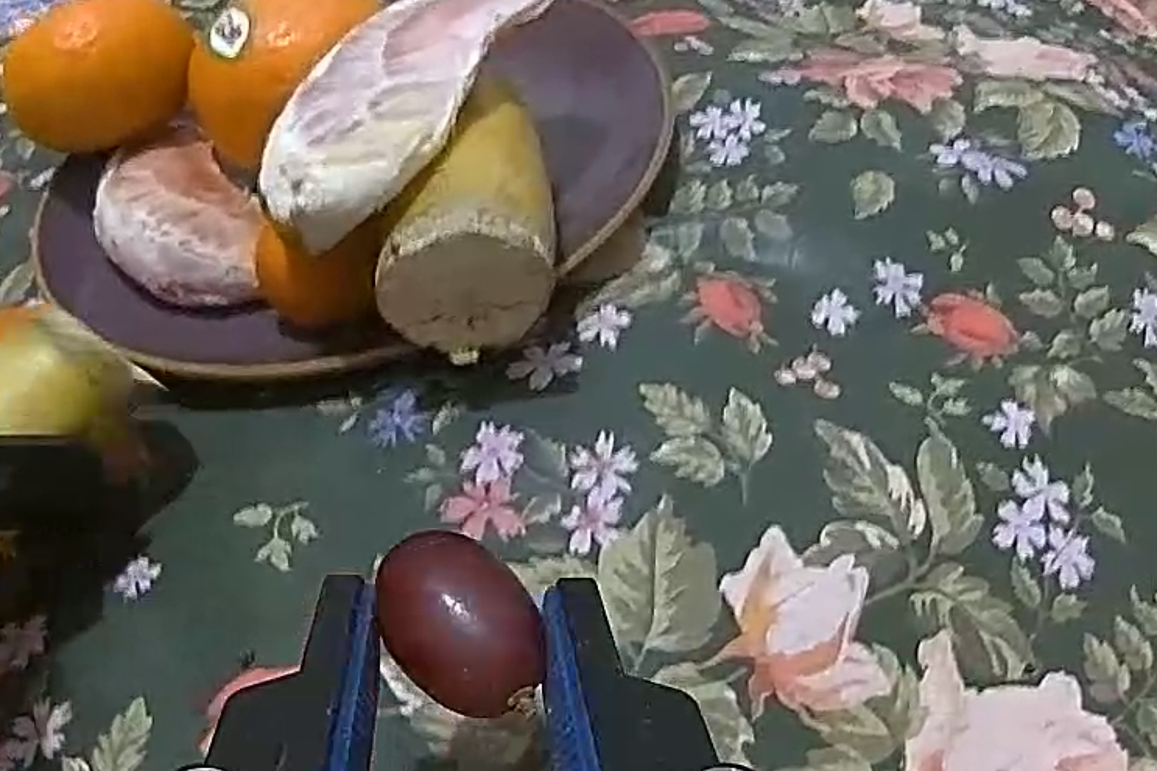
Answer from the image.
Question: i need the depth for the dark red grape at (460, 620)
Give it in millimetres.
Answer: 108 millimetres.

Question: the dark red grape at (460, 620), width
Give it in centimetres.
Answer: 2.4 centimetres.

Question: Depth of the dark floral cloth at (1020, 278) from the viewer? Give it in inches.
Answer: 8.5 inches.

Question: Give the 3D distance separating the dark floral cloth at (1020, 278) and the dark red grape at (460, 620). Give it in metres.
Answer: 0.188 metres.

